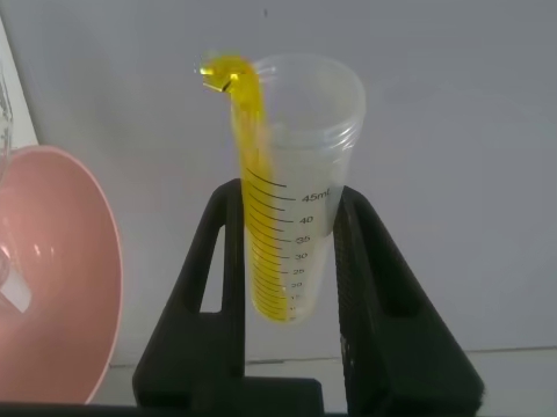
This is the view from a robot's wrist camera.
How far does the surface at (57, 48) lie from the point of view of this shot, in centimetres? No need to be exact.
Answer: About 27 cm
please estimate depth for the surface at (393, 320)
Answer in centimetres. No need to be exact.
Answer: About 8 cm
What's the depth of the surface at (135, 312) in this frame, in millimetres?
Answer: About 356 mm
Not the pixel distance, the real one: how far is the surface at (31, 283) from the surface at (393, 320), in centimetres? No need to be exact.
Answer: About 24 cm
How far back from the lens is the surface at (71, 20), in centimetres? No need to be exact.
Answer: About 26 cm
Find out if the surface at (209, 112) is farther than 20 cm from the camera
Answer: Yes
